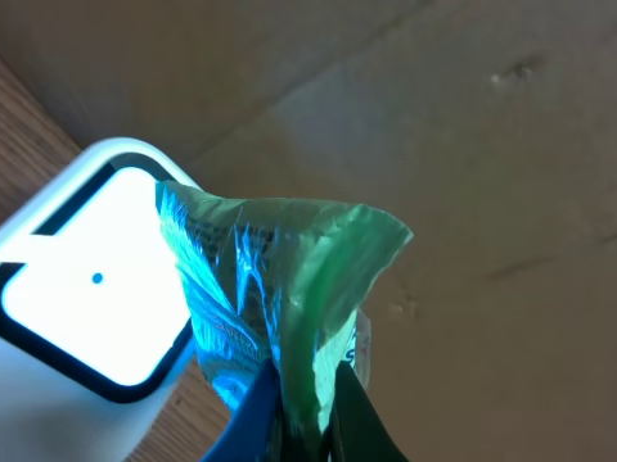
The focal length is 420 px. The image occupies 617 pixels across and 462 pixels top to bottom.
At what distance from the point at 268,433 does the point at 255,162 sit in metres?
0.184

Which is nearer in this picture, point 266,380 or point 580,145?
point 266,380

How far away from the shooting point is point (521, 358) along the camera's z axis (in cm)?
24.7

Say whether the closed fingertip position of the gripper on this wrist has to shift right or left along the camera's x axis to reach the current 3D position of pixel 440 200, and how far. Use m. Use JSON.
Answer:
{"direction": "right", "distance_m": 0.066}

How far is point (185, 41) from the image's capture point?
206mm

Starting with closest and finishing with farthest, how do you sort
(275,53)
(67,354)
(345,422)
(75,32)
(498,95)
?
1. (345,422)
2. (67,354)
3. (498,95)
4. (275,53)
5. (75,32)

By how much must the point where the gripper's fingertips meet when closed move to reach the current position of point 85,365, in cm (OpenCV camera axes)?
(-8.0, 1.3, 5.3)

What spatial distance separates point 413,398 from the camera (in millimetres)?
295

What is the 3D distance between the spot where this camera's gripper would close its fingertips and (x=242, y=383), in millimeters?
26

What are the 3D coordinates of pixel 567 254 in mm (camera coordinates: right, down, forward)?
(129, 12, 204)

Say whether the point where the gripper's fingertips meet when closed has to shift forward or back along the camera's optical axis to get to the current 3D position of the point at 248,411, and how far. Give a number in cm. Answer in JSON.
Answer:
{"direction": "back", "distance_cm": 2.6}

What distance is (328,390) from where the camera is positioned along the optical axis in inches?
3.06

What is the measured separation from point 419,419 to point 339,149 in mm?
213

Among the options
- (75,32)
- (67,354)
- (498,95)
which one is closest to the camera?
(67,354)

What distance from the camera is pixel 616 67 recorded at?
0.520ft

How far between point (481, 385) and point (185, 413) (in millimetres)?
185

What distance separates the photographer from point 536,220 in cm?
19.9

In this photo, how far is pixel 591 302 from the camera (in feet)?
0.700

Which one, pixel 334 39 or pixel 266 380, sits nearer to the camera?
pixel 266 380

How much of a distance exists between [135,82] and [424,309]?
0.210 m

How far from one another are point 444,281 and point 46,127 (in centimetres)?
24.8

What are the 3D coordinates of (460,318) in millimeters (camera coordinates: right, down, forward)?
(90, 52, 245)

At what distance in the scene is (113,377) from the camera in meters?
0.152

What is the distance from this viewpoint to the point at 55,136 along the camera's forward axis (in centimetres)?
24.8

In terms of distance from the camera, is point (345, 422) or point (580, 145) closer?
point (345, 422)

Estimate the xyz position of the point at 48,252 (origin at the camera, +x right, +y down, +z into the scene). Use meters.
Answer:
(-0.092, 0.008, 0.148)

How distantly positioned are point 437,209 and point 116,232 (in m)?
0.151
